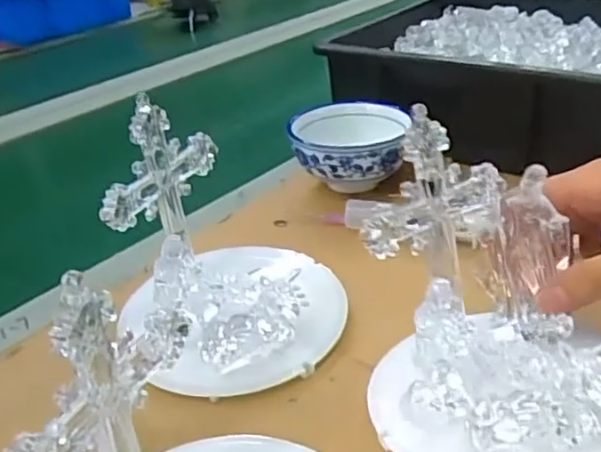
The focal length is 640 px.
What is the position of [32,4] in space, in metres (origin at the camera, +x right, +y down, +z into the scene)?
(-0.491, -0.407, 1.176)

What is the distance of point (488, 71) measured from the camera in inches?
19.01

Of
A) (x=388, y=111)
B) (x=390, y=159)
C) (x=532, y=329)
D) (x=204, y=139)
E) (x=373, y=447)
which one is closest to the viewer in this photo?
(x=373, y=447)

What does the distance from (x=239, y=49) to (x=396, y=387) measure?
80.1cm

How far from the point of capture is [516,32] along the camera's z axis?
67.8 centimetres

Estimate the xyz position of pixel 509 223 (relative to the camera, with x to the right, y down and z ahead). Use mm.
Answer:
(101, -1, 310)

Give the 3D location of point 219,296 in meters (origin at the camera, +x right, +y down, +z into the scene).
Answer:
(-0.046, 0.040, 0.363)

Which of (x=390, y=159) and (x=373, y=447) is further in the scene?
(x=390, y=159)

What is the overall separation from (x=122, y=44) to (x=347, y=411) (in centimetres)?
108.6

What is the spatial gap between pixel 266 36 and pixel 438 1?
380mm

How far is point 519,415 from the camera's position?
0.862 feet

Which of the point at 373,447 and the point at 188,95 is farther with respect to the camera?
the point at 188,95

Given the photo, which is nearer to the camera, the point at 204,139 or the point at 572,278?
the point at 572,278

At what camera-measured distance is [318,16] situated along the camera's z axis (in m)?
1.133

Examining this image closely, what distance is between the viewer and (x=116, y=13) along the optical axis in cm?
131.0

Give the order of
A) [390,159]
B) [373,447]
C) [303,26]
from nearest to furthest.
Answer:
1. [373,447]
2. [390,159]
3. [303,26]

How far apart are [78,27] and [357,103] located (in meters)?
0.919

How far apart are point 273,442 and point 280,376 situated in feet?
0.149

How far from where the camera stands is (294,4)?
1587 mm

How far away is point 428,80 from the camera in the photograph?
20.58 inches

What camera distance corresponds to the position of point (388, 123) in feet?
1.756

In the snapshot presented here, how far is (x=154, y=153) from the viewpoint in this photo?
1.139 ft

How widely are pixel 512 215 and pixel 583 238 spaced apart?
0.063 meters
